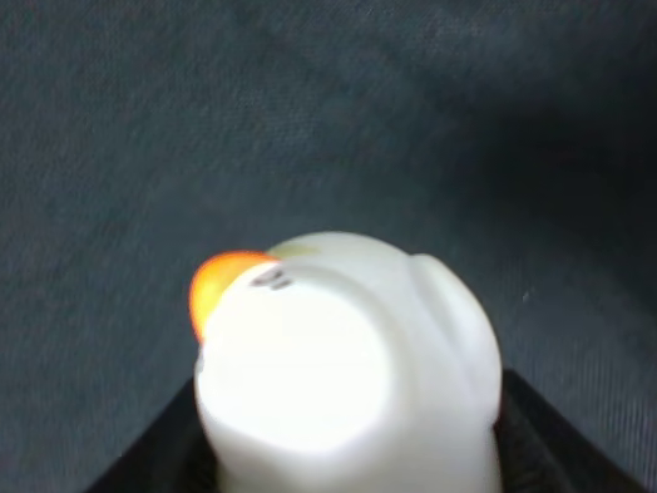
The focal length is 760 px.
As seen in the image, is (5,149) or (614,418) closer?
(5,149)

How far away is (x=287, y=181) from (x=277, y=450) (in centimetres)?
18.4

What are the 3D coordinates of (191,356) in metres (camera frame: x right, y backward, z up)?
(-0.049, -0.273, -0.039)

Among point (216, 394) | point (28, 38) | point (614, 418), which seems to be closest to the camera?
point (216, 394)

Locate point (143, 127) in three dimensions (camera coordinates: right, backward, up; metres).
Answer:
(-0.064, -0.261, 0.041)

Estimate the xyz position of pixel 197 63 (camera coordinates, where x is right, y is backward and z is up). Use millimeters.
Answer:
(-45, -260, 63)

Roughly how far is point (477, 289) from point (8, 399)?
17.0 cm

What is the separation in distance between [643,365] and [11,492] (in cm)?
23.2

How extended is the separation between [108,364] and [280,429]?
19.7cm

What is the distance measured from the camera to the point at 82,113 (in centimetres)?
25.9

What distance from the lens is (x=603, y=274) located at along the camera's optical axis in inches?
10.99

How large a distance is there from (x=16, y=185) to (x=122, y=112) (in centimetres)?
4.4

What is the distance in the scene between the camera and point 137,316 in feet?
0.88

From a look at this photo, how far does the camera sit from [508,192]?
0.27 meters

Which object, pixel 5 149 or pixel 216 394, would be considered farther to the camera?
pixel 5 149

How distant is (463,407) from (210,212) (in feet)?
0.60

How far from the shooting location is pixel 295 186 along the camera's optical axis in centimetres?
26.8

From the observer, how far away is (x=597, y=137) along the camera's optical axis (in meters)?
0.27

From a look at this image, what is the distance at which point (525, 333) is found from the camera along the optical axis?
279mm

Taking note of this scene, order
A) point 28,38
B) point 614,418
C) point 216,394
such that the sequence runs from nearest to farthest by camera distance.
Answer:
point 216,394 < point 28,38 < point 614,418

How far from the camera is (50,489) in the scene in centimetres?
27.5

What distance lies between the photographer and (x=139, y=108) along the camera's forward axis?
261 millimetres
